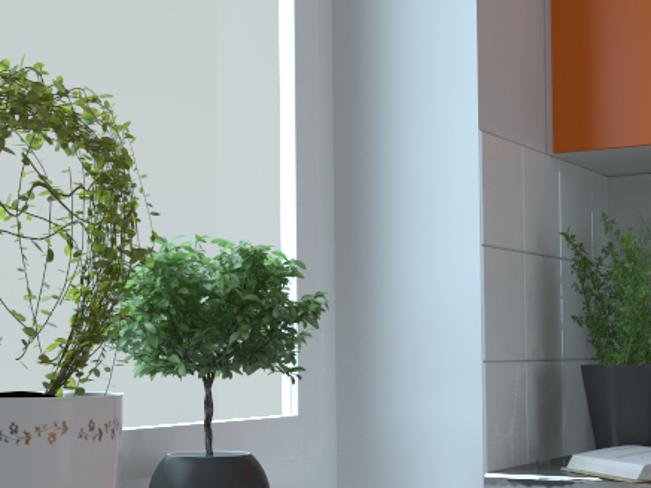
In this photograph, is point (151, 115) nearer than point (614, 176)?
Yes

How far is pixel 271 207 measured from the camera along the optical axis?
206cm

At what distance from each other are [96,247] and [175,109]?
43 centimetres

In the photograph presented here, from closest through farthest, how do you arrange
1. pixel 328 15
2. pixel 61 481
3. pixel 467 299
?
pixel 61 481
pixel 467 299
pixel 328 15

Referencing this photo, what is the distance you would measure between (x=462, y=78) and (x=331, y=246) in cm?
35

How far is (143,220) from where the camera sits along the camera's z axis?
177cm

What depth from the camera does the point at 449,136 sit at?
2.18 m

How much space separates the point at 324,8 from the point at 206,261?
76cm

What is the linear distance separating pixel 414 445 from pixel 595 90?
722 mm

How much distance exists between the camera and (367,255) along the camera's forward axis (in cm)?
223

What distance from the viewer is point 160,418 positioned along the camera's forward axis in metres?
1.78

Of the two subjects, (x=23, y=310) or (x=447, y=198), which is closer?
(x=23, y=310)

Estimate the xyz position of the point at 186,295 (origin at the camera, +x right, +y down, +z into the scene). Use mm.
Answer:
(-168, 62, 1592)

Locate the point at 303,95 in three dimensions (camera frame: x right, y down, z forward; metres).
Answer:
(-0.04, -0.24, 2.15)

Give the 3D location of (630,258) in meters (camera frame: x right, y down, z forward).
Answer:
(0.52, 0.03, 2.27)

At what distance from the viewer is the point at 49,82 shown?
1.62 m

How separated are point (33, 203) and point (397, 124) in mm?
813

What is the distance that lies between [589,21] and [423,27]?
0.36 meters

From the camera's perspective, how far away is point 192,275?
1.61 metres

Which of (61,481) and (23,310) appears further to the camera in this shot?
(23,310)

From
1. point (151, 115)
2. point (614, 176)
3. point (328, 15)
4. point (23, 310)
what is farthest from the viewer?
point (614, 176)

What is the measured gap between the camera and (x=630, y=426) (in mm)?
2202

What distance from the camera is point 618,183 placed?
8.93ft
